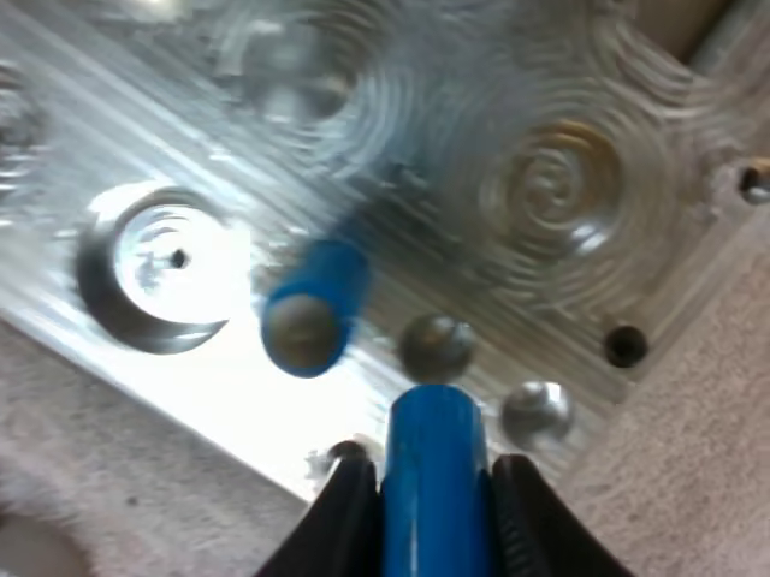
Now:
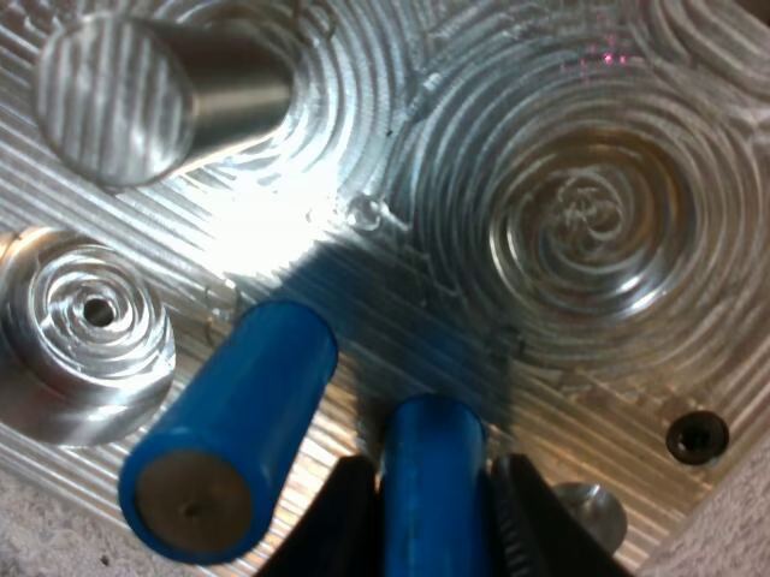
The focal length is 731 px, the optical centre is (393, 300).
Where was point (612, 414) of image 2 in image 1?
[565, 329]
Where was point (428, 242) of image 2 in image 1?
[440, 200]
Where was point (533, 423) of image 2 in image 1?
[509, 336]
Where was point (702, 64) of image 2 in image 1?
[630, 81]
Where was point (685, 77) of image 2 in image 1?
[620, 90]
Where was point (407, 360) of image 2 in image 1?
[420, 287]
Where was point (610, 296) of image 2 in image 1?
[565, 243]
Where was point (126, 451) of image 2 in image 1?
[205, 356]
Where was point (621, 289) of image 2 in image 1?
[572, 238]
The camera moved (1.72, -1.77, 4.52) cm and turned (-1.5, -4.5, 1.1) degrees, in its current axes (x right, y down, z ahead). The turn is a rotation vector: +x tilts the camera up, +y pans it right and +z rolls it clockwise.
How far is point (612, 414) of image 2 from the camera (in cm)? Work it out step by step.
Match in image 1: (565, 329)
Lens distortion: small
With the camera's turn undone = (565, 329) rotated by (1.5, 4.5, -1.1) degrees = (627, 306)
Disparity in y = 306 − 414 = -108 px
Pixels from centre = 306 − 300 = 6 px
Depth = (focal length × move down − pixels from centre × move ahead) / disparity = (731 × (-1.77) − 6 × 4.52) / (-108) = (-1293.87 − 27.12) / (-108) = -1320.99 / (-108) = 12.2 cm
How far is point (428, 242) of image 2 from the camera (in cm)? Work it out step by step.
Match in image 1: (440, 200)
Lens distortion: small
With the camera's turn undone = (440, 200) rotated by (1.5, 4.5, -1.1) degrees = (496, 178)
Disparity in x = 496 − 428 = 68 px
Pixels from centre = 496 − 393 = 103 px
Depth = (focal length × move right − pixels from centre × move ahead) / disparity = (731 × 1.72 − 103 × 4.52) / 68 = (1257.32 − 465.56) / 68 = 791.76 / 68 = 11.6 cm
